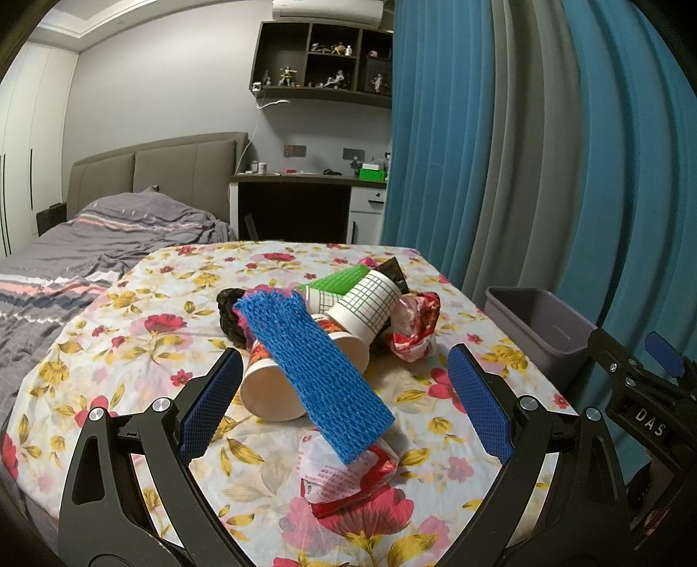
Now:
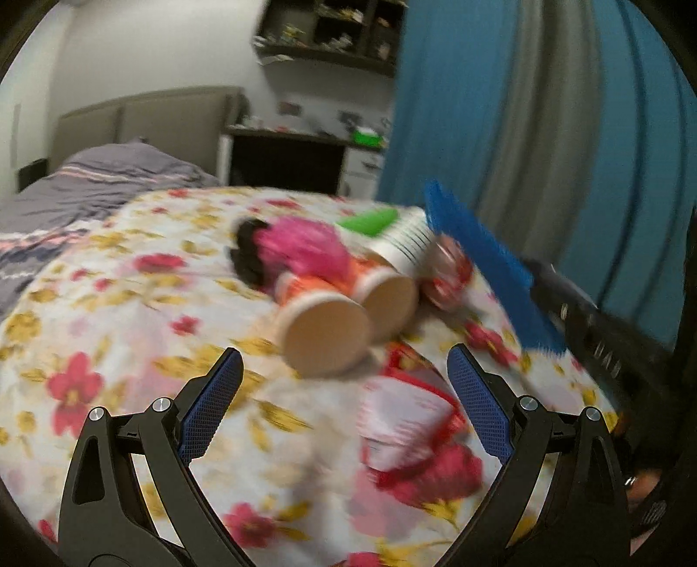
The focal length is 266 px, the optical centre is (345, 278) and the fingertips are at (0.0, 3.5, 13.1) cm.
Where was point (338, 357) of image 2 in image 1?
[292, 409]
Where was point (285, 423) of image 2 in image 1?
[245, 456]
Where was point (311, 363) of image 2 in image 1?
[270, 413]
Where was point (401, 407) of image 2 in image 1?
[327, 456]
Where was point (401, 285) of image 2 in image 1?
[355, 347]
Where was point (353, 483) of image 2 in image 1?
[289, 506]
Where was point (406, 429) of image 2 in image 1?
[330, 474]
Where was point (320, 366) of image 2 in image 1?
[278, 415]
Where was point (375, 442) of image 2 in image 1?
[304, 478]
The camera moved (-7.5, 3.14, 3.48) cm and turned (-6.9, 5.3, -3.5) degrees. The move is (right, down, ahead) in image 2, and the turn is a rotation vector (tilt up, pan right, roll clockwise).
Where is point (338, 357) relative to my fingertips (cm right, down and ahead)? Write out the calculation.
Match in image 1: (292, 409)
Lens distortion: too large to triangulate
Depth ~ 20.5 cm
Right of the camera ~ -0.5 cm
Down from the camera ~ 6.3 cm
Offset = (right, down, depth) - fingertips = (-0.5, 6.3, 20.5) - (0.0, 3.5, 13.1) = (-0.5, 2.8, 7.4) cm
Between the fingers? no
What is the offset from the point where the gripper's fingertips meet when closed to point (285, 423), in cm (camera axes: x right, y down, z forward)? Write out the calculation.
Match in image 1: (245, 456)
Lens distortion: too large to triangulate
Depth ~ 16.0 cm
Right of the camera ~ -4.1 cm
Down from the camera ~ 10.0 cm
Offset = (right, down, depth) - fingertips = (-4.1, 10.0, 16.0) - (0.0, 3.5, 13.1) = (-4.1, 6.5, 2.9) cm
Between the fingers? no
